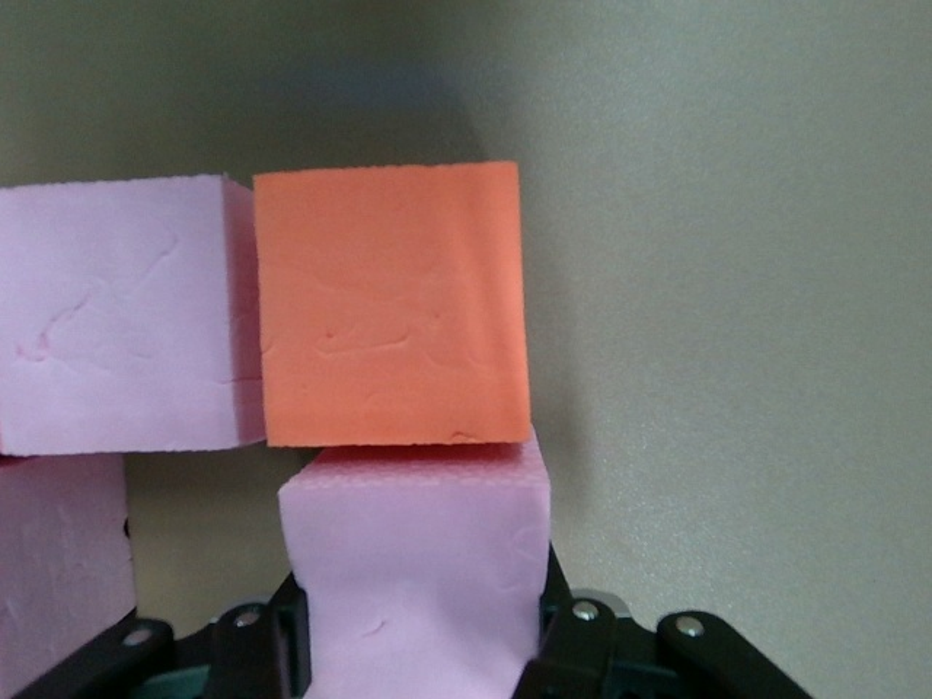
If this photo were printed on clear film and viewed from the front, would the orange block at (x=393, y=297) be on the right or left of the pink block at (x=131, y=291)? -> right
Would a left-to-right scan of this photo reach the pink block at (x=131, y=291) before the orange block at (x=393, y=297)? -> yes
